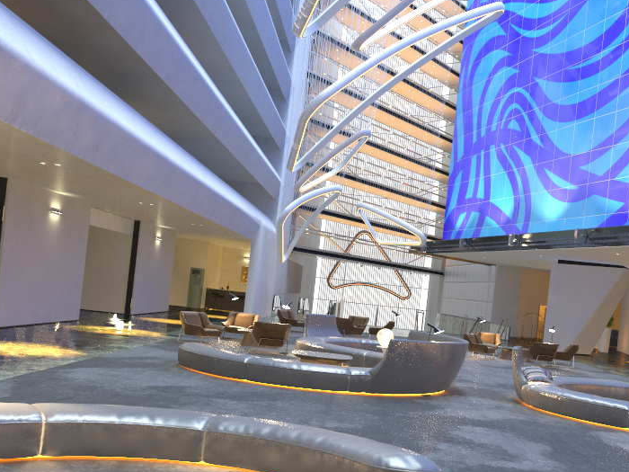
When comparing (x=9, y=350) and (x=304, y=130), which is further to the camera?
(x=304, y=130)

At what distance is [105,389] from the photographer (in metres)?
11.0

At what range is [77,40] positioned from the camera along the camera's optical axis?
62.1ft

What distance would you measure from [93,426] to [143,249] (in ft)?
77.1

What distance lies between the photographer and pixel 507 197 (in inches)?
1446

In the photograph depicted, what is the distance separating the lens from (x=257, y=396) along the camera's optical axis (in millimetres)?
11716

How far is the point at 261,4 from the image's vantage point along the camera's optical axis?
97.2ft

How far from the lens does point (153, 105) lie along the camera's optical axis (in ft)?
82.6

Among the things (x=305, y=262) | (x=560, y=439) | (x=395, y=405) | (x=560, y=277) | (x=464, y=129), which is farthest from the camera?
(x=305, y=262)

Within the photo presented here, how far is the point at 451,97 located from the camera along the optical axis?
61.8 meters

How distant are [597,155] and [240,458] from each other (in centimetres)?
2611

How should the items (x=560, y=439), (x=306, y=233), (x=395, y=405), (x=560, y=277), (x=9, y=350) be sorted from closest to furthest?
(x=560, y=439) < (x=395, y=405) < (x=9, y=350) < (x=560, y=277) < (x=306, y=233)

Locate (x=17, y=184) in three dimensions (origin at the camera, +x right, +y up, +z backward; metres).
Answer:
(-6.87, 1.17, -19.08)

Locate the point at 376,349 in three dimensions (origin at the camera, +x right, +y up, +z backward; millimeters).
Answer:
(1710, -3099, -21603)

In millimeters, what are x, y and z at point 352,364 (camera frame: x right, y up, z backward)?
(840, -2827, -17376)

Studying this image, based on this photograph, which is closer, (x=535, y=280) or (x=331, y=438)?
(x=331, y=438)

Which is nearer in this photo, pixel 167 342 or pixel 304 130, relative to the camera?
pixel 167 342

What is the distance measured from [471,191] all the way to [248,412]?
105 feet

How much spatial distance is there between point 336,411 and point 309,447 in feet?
14.5

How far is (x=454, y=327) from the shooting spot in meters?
56.5

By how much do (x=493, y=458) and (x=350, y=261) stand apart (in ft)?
142

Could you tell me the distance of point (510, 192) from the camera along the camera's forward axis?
3643 cm

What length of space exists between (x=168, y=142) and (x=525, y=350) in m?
12.6
